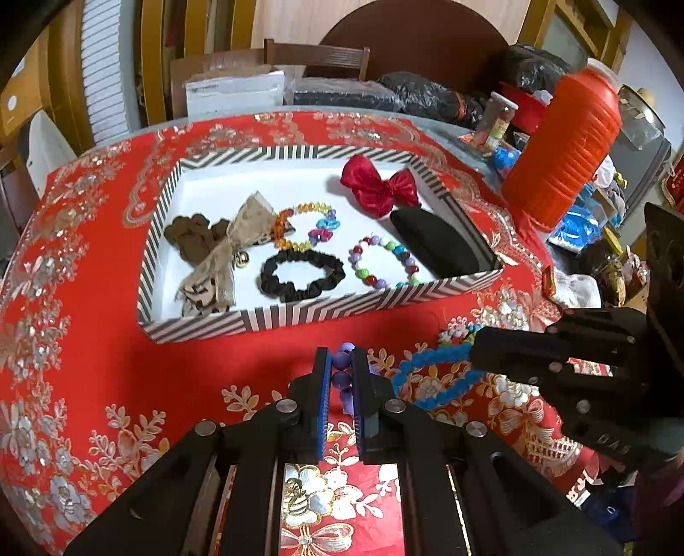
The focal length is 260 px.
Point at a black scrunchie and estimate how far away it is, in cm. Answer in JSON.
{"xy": [286, 290], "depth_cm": 20.3}
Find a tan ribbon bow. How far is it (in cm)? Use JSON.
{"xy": [207, 290], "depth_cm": 17.6}
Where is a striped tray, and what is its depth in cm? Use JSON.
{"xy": [162, 327], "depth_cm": 14.7}
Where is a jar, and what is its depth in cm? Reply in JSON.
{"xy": [499, 110], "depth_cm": 41.2}
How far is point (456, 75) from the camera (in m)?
0.908
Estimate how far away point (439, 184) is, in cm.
31.1
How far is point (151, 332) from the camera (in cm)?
14.8
